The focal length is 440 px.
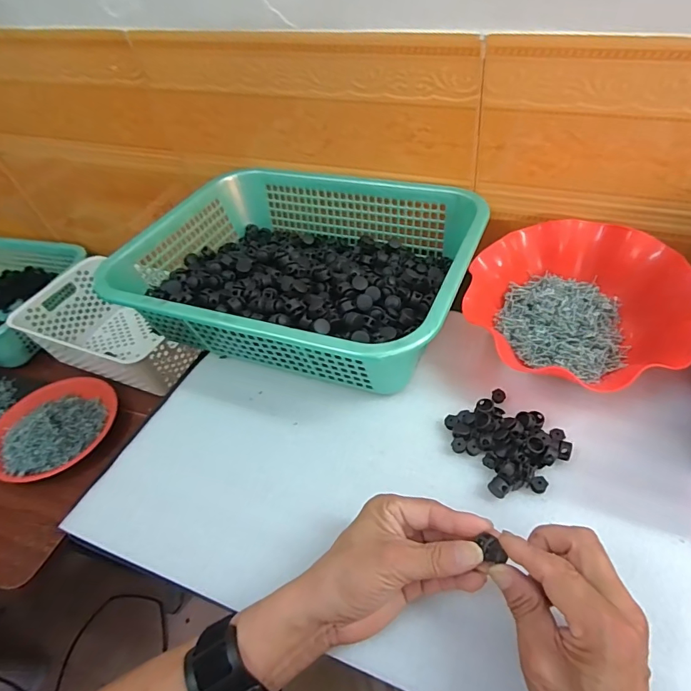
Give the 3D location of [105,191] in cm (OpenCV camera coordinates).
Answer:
(-59.4, -38.3, 122.0)

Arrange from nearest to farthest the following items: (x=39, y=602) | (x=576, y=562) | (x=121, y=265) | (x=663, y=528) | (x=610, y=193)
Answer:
1. (x=576, y=562)
2. (x=663, y=528)
3. (x=610, y=193)
4. (x=121, y=265)
5. (x=39, y=602)

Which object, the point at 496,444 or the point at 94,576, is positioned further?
the point at 94,576

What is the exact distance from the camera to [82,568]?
1.150 meters

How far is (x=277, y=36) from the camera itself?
521 millimetres

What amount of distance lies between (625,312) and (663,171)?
0.491ft

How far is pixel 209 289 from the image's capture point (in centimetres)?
50.0

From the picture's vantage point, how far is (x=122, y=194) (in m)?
1.222

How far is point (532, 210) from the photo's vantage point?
532 mm

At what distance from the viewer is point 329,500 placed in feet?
1.291

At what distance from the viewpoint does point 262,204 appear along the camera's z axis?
0.682 meters

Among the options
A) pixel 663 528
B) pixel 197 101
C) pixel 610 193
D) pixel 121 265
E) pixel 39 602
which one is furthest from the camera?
pixel 39 602

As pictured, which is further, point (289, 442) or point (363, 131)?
point (363, 131)

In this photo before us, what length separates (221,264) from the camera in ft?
1.738

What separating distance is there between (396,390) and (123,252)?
0.360m

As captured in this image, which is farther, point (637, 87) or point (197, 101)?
point (197, 101)

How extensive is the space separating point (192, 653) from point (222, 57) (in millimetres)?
627

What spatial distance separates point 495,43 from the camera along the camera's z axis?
1.445 ft

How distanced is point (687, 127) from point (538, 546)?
42.8cm

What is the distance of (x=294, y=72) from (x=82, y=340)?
27.34 inches

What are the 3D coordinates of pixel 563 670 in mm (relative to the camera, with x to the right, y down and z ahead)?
(121, 181, 221)

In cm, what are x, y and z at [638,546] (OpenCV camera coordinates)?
(23.4, 16.1, 31.6)

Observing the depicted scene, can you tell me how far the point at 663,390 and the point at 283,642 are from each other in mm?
408
